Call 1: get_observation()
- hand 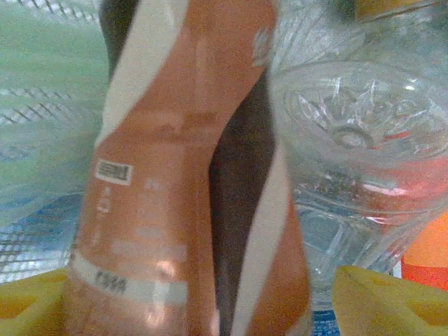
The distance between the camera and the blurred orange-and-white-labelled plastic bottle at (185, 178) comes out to 5.6 centimetres.
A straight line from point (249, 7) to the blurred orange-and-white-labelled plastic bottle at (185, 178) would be 3.8 centimetres long.
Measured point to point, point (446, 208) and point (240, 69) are 11.2 centimetres apart.
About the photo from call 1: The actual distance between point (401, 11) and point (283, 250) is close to 12.3 centimetres.
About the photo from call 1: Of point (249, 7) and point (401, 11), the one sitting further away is point (401, 11).
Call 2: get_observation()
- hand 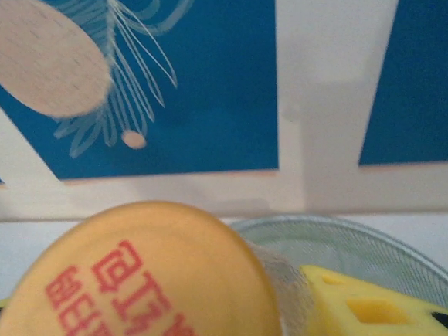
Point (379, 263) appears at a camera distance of 26.0 centimetres.
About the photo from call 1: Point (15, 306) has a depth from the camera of 6.9 centimetres.
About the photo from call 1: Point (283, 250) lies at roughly 6.3 centimetres from the camera.
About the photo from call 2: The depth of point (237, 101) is 41.6 centimetres.
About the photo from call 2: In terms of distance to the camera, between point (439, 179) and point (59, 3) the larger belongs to point (439, 179).
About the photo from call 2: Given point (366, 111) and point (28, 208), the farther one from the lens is point (28, 208).
